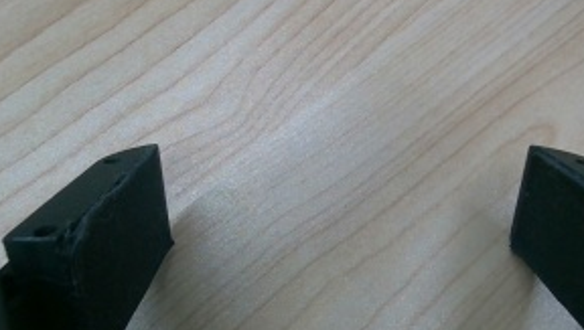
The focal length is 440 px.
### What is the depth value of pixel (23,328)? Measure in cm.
That's 6.0 centimeters.

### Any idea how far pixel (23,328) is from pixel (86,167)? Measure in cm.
5.9 centimeters or so.

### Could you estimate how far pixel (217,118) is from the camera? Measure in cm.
About 11.8 centimeters from the camera.

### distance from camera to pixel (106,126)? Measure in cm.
It's roughly 11.9 centimeters from the lens.

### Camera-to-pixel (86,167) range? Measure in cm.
It's about 11.2 centimeters away.

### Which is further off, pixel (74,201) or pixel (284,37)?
I think pixel (284,37).

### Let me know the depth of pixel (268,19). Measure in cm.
That's 13.2 centimeters.

